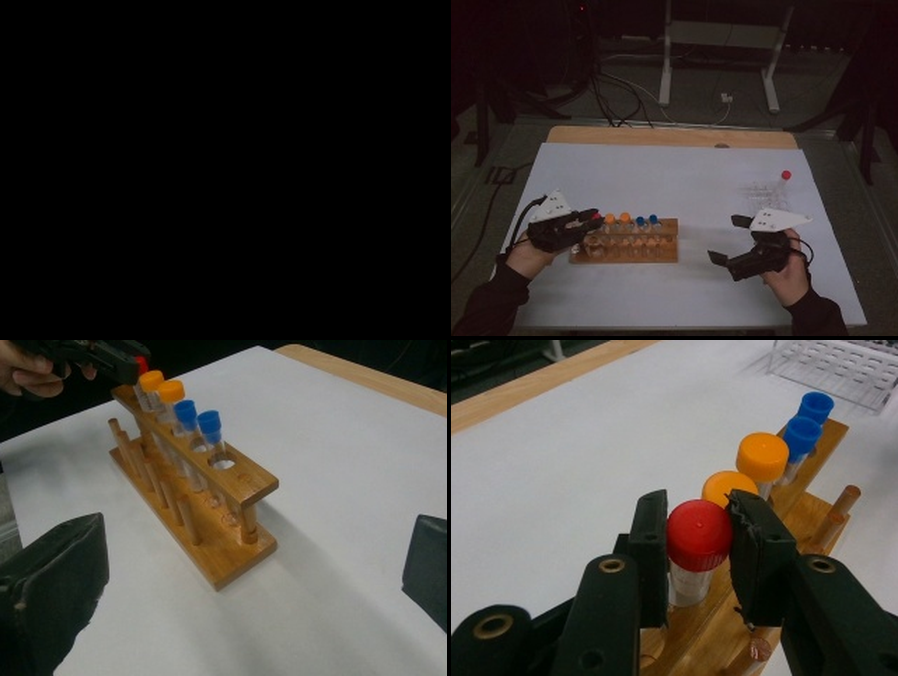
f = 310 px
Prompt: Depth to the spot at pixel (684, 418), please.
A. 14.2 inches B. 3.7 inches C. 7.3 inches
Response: A

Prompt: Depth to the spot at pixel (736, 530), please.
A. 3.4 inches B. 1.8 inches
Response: A

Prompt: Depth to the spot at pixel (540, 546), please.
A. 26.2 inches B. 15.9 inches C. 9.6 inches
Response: C

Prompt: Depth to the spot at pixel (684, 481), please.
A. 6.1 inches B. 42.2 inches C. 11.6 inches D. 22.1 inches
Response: C

